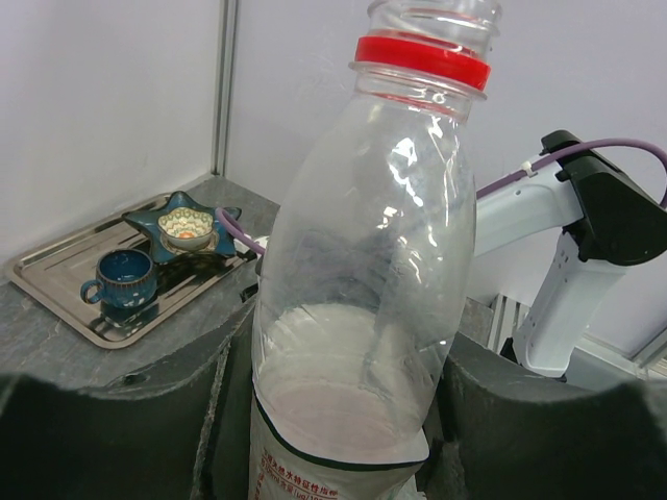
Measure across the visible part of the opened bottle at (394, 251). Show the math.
Actual size ≈ 4.7 cm
Opposite edges: (270, 237), (470, 261)
Apparent size = √((470 - 270)² + (261 - 237)²) = 201 px
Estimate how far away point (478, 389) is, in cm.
6.9
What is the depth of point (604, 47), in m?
0.603
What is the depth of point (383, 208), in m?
0.085
